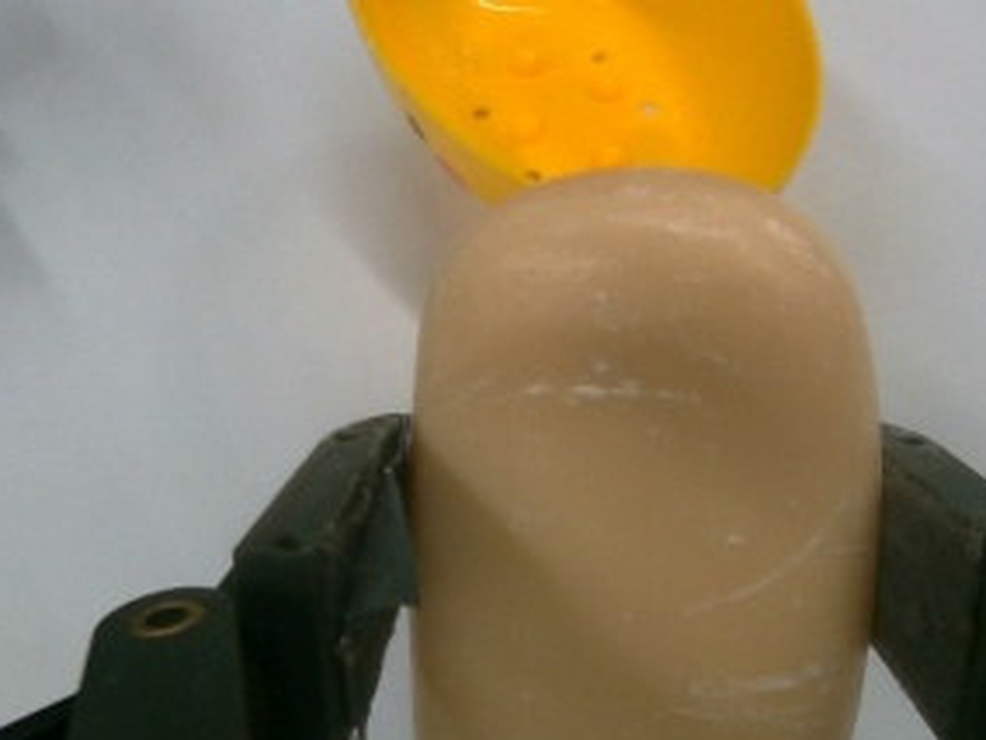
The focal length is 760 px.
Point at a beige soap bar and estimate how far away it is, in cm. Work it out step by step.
Location: (647, 453)
Edges: (414, 502), (876, 502)
Apparent size = 876 - 414 = 462 px
Physical size ≈ 5.2 cm
Distance from the camera = focal length · physical size / apparent size = 760 · 5.2 / 462 = 8.6 cm
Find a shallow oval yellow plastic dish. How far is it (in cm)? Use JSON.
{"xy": [550, 88], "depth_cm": 18.0}
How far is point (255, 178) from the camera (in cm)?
20.5
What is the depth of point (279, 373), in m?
0.181
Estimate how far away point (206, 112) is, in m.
0.217
